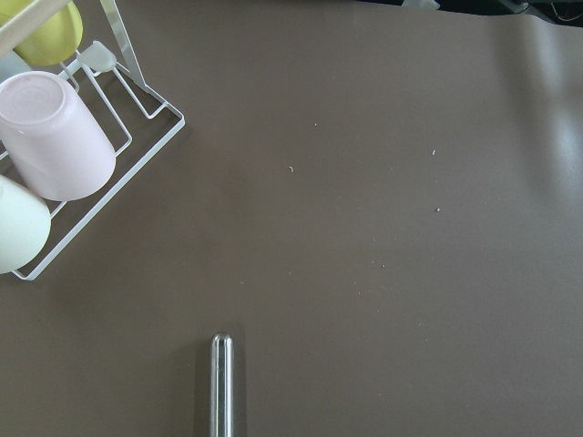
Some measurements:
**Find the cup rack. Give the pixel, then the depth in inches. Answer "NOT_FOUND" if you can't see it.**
(108, 202), 17.3 inches

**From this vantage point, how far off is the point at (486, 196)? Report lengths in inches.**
20.1 inches

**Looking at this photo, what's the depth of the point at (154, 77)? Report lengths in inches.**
18.9 inches

